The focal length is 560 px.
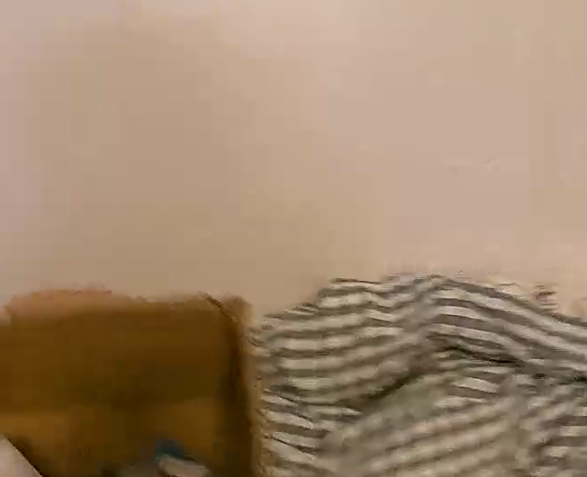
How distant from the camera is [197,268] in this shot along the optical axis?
0.480m

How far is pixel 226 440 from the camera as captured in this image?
0.408 meters

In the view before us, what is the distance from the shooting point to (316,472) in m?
0.399

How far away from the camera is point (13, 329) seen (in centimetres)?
36.3

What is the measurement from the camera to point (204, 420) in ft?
1.385

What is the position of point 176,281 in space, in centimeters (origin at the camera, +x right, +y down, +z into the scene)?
(-10.4, 3.8, 48.3)

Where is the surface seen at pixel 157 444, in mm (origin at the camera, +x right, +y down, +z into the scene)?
(-101, 156, 390)

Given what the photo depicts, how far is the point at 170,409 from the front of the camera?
42.7cm

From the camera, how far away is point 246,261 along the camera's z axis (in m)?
0.483

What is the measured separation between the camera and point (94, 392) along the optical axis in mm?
412

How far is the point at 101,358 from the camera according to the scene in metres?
0.396
